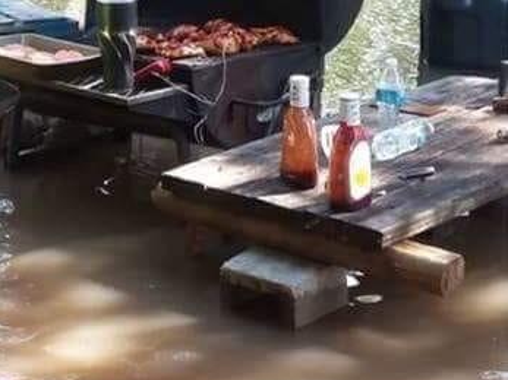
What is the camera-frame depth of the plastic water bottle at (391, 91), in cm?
498.8
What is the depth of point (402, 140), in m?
4.568
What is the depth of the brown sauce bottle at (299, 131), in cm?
424.2
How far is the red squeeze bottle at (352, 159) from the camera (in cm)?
402.3
